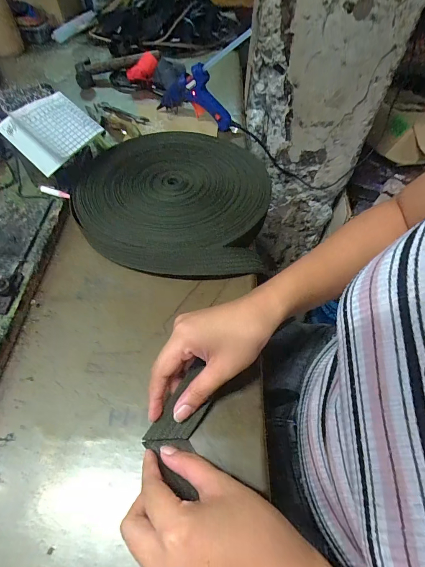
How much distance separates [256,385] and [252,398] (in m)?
0.013

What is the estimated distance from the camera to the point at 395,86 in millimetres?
498

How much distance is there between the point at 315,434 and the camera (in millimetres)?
282

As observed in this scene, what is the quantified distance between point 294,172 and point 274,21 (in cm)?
23.6

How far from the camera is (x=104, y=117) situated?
56.2cm

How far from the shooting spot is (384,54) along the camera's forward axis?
1.423 ft

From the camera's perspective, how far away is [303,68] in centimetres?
45.0

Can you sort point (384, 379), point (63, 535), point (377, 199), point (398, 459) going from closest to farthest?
point (398, 459), point (384, 379), point (63, 535), point (377, 199)

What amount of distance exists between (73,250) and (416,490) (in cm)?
38.5

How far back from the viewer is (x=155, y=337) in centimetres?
31.9

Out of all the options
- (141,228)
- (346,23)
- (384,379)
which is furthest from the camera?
(346,23)

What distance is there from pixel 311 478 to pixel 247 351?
13.8cm

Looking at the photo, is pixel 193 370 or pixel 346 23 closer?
pixel 193 370

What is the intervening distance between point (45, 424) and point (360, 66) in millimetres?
589

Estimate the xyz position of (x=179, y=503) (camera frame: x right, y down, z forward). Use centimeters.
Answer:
(-2.0, 13.5, 19.0)

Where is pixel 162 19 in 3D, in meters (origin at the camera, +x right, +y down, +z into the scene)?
(-0.134, -0.700, 0.820)

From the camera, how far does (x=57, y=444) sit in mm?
261

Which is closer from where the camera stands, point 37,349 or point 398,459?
point 398,459

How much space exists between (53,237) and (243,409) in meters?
0.301

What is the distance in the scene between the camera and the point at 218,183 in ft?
1.368

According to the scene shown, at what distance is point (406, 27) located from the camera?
16.11 inches

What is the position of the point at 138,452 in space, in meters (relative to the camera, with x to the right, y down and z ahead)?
(-0.061, 0.139, 0.255)

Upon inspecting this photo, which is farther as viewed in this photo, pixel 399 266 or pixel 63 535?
pixel 63 535
